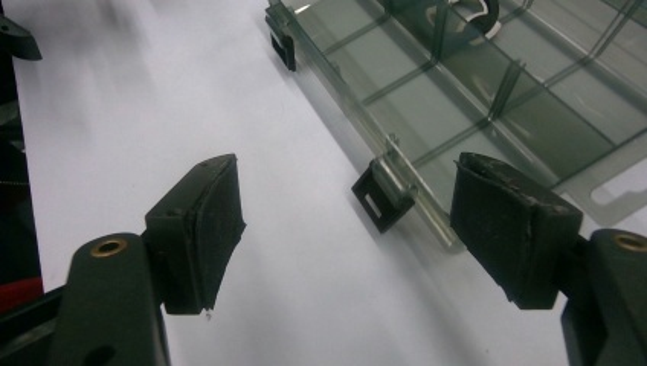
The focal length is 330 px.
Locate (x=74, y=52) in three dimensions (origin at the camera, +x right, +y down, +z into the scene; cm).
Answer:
(-20.8, -10.9, 27.4)

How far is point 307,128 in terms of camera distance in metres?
0.19

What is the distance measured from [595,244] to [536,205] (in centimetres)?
1.2

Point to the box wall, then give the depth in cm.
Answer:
(490, 84), 16.8 cm

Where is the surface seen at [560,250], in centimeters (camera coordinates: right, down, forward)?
(5.1, 1.5, 7.1)

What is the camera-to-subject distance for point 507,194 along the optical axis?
0.256ft

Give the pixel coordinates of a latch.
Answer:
(380,197)

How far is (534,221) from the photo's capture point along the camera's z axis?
71 mm

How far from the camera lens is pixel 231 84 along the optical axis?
219mm

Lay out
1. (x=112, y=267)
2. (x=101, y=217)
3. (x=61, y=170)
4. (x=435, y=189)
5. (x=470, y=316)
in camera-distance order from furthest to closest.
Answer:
(x=61, y=170) > (x=101, y=217) > (x=435, y=189) > (x=470, y=316) > (x=112, y=267)

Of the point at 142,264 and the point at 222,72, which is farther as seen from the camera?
the point at 222,72

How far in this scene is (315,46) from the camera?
6.40 inches

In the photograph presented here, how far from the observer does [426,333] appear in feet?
0.47

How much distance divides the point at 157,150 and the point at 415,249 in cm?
16.7

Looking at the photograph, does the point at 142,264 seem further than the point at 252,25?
No

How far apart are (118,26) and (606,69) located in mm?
343

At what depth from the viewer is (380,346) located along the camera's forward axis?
0.14 meters

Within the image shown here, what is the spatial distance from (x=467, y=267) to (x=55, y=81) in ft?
1.07

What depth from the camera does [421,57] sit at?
0.647 ft
